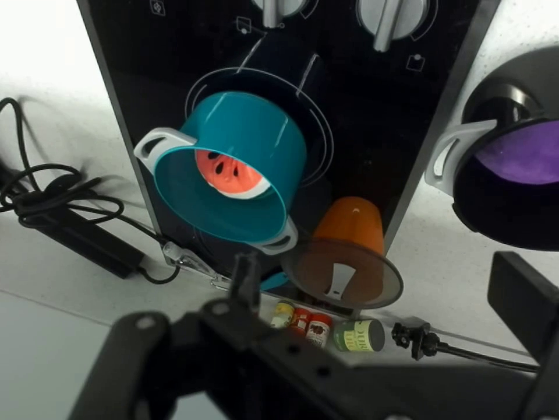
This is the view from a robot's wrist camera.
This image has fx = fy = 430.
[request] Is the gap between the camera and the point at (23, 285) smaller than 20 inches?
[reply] No.
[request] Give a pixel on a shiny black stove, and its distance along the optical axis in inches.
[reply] (376, 117), 13.4 inches
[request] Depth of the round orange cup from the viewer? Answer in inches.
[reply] About 15.4 inches.
